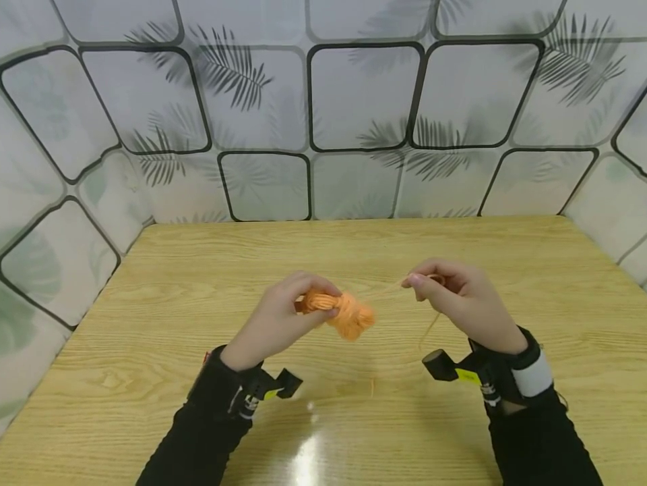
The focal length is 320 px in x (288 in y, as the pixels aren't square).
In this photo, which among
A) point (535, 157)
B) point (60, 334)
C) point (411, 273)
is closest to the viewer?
point (411, 273)

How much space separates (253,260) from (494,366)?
0.470 m

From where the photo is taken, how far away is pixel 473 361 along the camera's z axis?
0.322 metres

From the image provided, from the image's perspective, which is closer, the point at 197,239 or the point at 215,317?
the point at 215,317

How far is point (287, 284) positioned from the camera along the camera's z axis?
13.10 inches

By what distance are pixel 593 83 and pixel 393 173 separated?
0.366 metres

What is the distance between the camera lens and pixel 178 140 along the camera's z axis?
2.024 feet

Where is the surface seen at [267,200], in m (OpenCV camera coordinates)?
(-0.128, -0.107, 0.730)

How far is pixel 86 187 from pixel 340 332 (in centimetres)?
53.4

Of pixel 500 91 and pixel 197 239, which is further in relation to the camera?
pixel 197 239

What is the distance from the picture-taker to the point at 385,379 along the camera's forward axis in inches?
18.44

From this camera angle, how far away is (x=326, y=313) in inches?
13.79

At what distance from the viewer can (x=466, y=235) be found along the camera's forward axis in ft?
2.364

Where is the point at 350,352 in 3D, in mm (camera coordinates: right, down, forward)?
(41, 187, 502)

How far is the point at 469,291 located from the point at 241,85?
0.523 meters

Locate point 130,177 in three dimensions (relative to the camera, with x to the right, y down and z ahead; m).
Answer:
(-0.420, -0.157, 0.687)

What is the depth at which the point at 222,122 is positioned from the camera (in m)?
0.612

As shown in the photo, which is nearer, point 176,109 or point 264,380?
point 264,380

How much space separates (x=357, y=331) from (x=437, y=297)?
0.121 m

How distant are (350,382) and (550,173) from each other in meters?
0.632

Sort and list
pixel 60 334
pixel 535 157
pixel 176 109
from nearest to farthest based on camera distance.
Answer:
pixel 60 334, pixel 176 109, pixel 535 157

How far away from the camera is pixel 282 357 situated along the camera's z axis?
1.630 ft

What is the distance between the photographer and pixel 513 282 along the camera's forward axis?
612 millimetres
